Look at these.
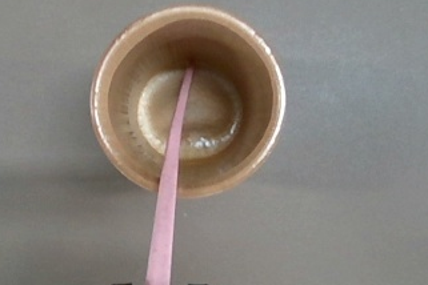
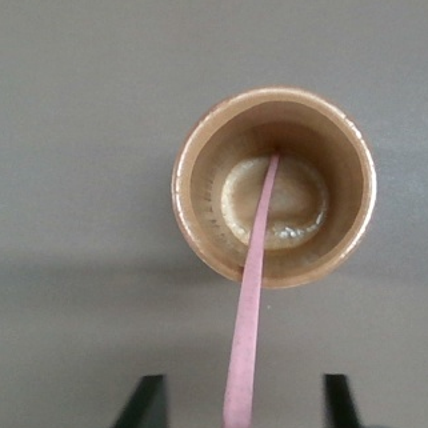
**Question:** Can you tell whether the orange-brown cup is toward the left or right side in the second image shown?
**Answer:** Right.

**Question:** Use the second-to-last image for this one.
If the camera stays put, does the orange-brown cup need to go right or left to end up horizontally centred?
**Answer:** Right.

